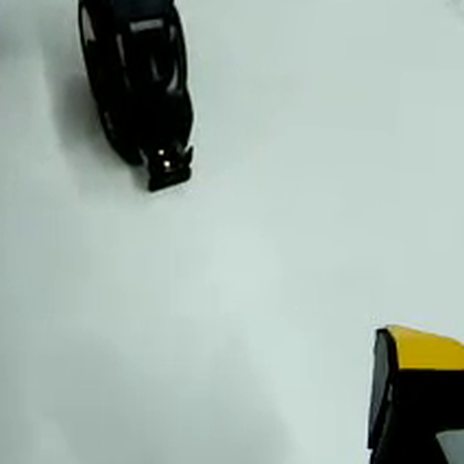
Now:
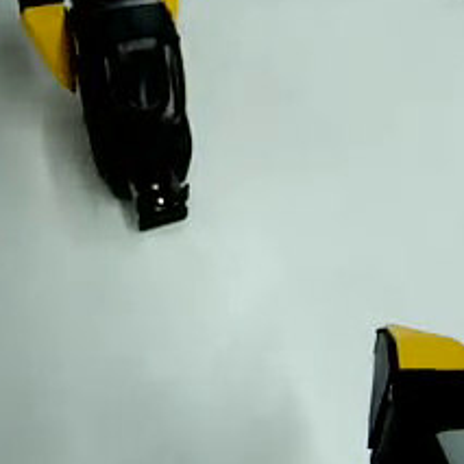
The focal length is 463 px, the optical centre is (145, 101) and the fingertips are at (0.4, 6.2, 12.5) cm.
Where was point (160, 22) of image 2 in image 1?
[164, 6]
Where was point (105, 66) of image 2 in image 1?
[118, 43]
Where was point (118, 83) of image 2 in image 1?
[131, 58]
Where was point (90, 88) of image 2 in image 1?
[99, 65]
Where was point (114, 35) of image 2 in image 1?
[122, 16]
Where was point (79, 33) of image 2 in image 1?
[92, 16]
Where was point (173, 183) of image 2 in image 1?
[178, 148]
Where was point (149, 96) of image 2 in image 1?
[158, 69]
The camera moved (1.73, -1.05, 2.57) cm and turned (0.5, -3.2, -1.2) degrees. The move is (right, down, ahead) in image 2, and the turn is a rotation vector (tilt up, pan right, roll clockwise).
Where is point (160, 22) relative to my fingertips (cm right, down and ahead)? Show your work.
In image 1: (164, 6)
Lens distortion: small
With the camera's turn undone = (164, 6) rotated by (-0.5, 3.2, 1.2) degrees = (192, 11)
Shift in x = 192 - 160 = 32 px
Pixels from centre = 192 - 145 = 47 px
Depth = (focal length * move right - pixels from centre * move ahead) / shift = (463 * 1.73 - 47 * 2.57) / 32 = (800.99 - 120.79) / 32 = 680.2 / 32 = 21.3 cm
Right of the camera = (x - centre x) * depth / focal length = (160 - 145) * 21.3 / 463 = 0.7 cm
Down from the camera = (y - centre y) * depth / focal length = (22 - 101) * 21.3 / 463 = -3.6 cm
Offset = (right, down, depth) - fingertips = (0.7, -3.6, 21.3) - (0.4, 6.2, 12.5) = (0.3, -9.8, 8.8) cm
Between the fingers? no
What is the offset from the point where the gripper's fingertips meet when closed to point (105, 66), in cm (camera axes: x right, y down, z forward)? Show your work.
In image 1: (118, 43)
Lens distortion: small
With the camera's turn undone = (118, 43) rotated by (-0.5, 3.2, 1.2) degrees = (145, 47)
Shift in x = 145 - 105 = 40 px
Pixels from centre = 145 - 145 = 0 px
Depth = (focal length * move right - pixels from centre * move ahead) / shift = (463 * 1.73 - 0 * 2.57) / 40 = (800.99 - 0) / 40 = 800.99 / 40 = 20.0 cm
Right of the camera = (x - centre x) * depth / focal length = (105 - 145) * 20.0 / 463 = -1.7 cm
Down from the camera = (y - centre y) * depth / focal length = (66 - 101) * 20.0 / 463 = -1.5 cm
Offset = (right, down, depth) - fingertips = (-1.7, -1.5, 20.0) - (0.4, 6.2, 12.5) = (-2.1, -7.7, 7.5) cm
Between the fingers? no
